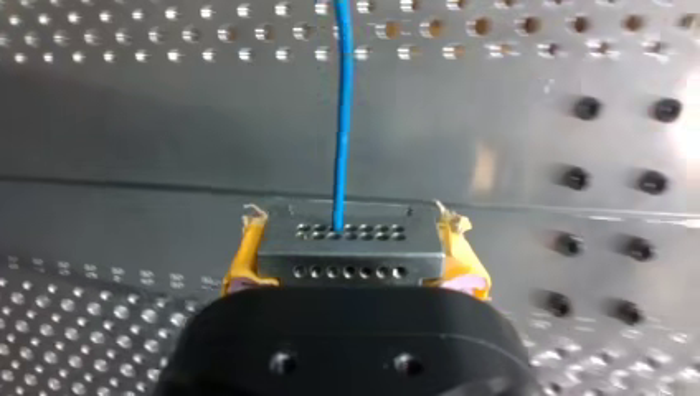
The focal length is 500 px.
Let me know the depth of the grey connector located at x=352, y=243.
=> about 4.5 in
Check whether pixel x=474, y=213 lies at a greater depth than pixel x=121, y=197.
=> nope
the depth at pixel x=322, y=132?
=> about 9.8 in
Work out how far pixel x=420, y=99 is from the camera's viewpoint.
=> about 9.1 in
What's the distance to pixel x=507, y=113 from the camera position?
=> about 8.8 in
